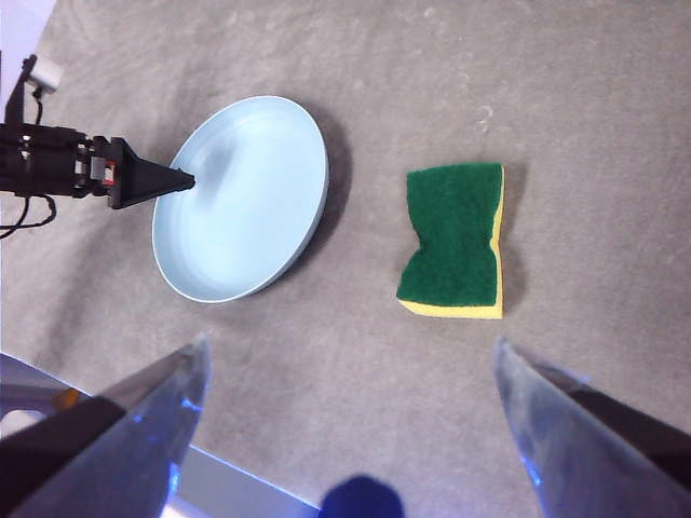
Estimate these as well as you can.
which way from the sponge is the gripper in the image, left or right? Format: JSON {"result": "left"}
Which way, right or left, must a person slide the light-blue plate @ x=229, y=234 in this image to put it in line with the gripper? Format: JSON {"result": "right"}
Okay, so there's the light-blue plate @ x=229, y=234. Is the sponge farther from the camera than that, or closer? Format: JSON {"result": "closer"}
